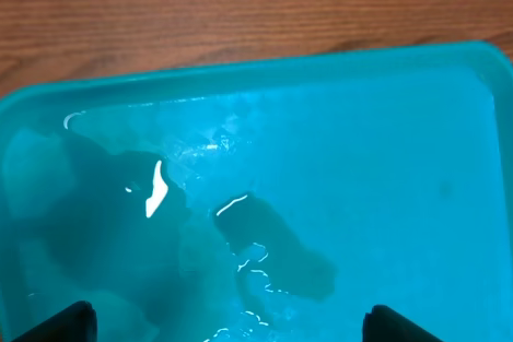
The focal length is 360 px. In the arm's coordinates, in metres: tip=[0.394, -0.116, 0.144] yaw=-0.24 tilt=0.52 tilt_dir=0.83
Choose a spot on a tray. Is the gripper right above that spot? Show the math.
Tray: pixel (369, 139)
Where the gripper would land: (171, 243)
Error right in the image ~ 0.152 m
Error up in the image ~ 0.078 m
Image right, in the arm's axes = (cos(yaw), sin(yaw)) = (cos(-0.24), sin(-0.24)) = (0.971, -0.238)
Image up, in the arm's axes = (-sin(yaw), cos(yaw)) = (0.238, 0.971)
Move = error right * image right + error up * image up = 0.152 * (0.971, -0.238) + 0.078 * (0.238, 0.971) = (0.166, 0.040) m
Target = tip + move = (0.394, -0.116) + (0.166, 0.040) = (0.560, -0.076) m
Length of the move = sqrt(0.166**2 + 0.040**2) = 0.171 m
Lined up (within 0.02 m)? 0.171 >= 0.02, so no
